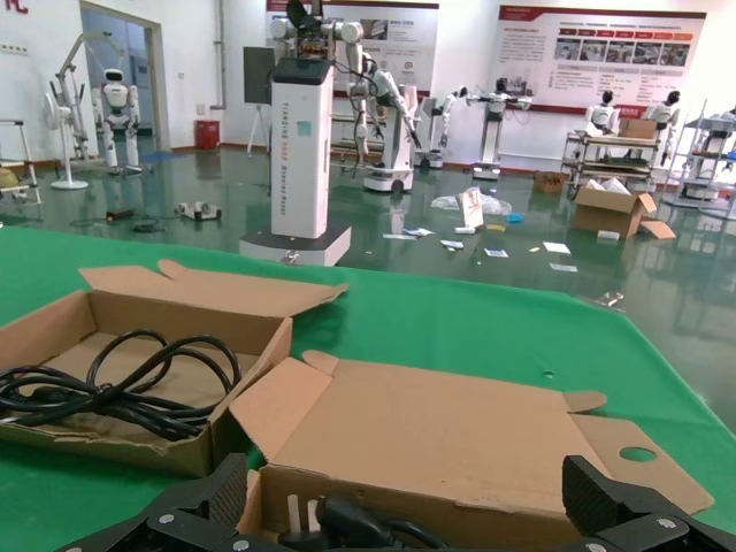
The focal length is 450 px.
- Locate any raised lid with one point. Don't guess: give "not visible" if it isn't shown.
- (461, 431)
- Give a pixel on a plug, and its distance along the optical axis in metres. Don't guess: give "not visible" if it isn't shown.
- (351, 522), 0.25 meters
